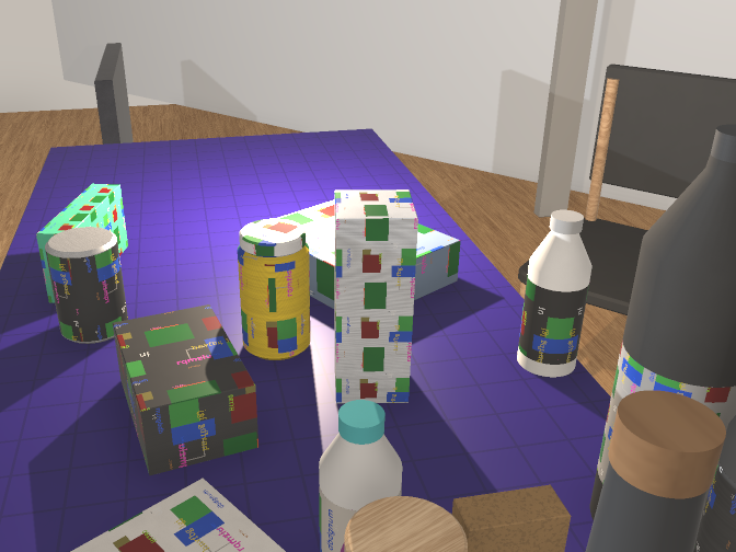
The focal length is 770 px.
Q: What depth would a depth sensor at the camera report for the bottle near (355,470)?
A: ~19.4 inches
Q: What depth would a depth sensor at the camera report for point (556,230)?
A: ~29.0 inches
Q: What depth would a depth sensor at the camera report for point (411,262)?
A: ~26.6 inches
Q: What depth would a depth sensor at the camera report for the box near (374,294)?
A: ~27.0 inches
Q: What depth would a depth sensor at the camera report for point (733,291)?
A: ~18.7 inches
Q: What depth would a depth sensor at the camera report for point (527,455)?
A: ~26.8 inches
